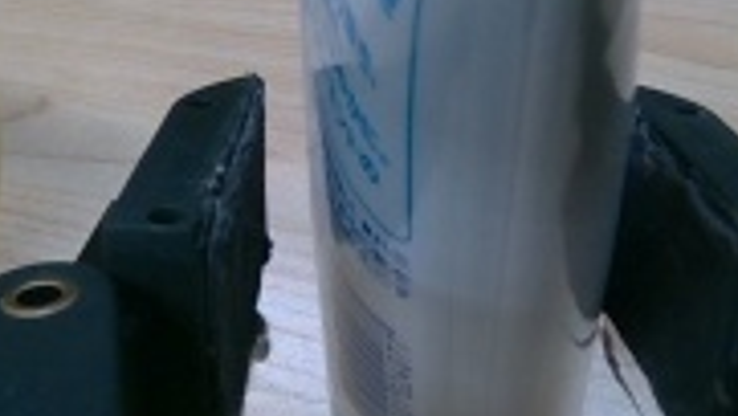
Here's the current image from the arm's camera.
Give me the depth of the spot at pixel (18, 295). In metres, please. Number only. 0.072
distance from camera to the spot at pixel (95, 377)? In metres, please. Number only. 0.064
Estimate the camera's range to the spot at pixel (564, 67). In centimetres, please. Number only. 6.6
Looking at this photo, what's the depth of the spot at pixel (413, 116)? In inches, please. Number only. 2.8
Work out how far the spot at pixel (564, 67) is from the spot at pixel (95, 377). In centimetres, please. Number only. 4.1
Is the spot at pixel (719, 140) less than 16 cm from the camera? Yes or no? Yes
